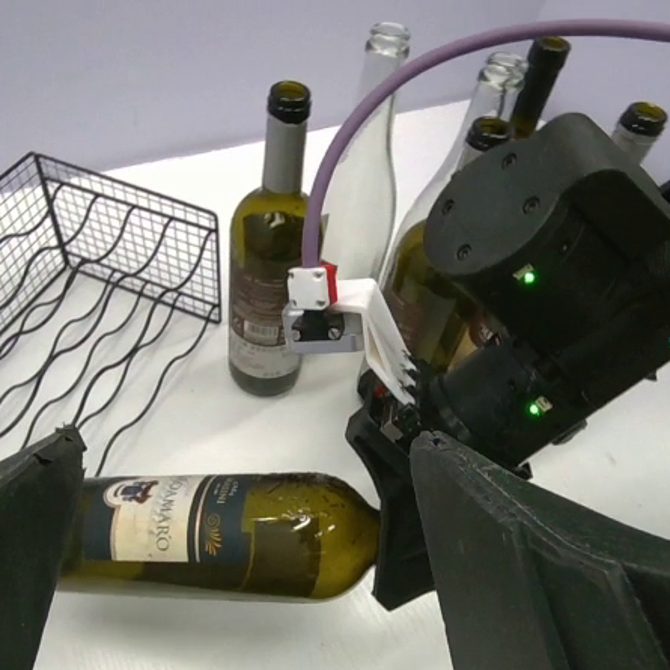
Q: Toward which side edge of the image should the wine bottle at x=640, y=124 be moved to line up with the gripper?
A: Left.
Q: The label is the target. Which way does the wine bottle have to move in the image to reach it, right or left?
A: Left.
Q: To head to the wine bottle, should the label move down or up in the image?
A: Up.
